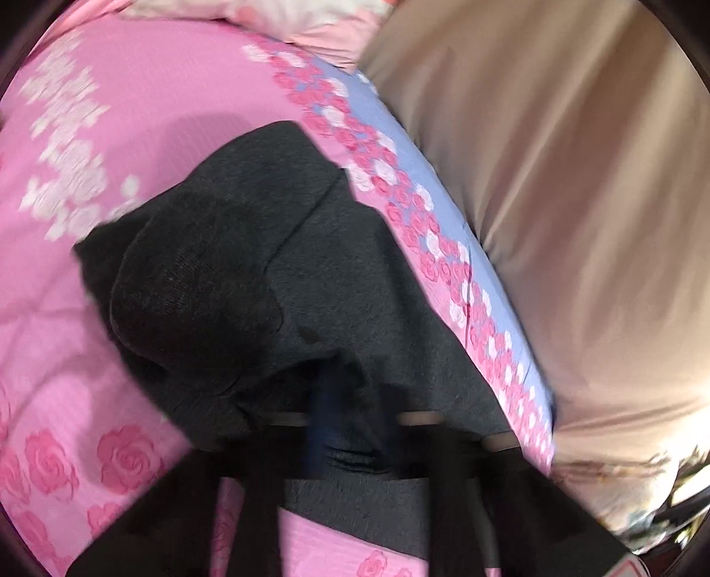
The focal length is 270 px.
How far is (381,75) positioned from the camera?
0.331m

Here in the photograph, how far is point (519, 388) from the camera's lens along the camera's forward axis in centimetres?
42.8

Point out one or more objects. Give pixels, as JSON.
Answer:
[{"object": "rounded hump", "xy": [200, 283]}]

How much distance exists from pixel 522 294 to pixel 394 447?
46.8cm

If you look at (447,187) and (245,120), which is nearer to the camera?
(245,120)

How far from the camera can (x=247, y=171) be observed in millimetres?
122

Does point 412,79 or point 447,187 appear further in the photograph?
point 447,187

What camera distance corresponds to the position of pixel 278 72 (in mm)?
208

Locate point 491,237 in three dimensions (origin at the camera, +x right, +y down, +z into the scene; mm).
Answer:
(228, -103, 414)

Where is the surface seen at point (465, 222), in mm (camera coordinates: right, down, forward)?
(183, -127, 421)

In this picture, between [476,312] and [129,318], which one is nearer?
[129,318]

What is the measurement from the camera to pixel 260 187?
0.410ft

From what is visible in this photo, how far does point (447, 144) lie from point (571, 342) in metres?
0.415

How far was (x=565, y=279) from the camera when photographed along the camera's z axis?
13.46 inches

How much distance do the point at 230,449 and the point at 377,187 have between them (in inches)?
10.20

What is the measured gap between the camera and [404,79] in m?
0.317

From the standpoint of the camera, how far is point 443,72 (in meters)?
0.274

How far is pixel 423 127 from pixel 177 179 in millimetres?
373
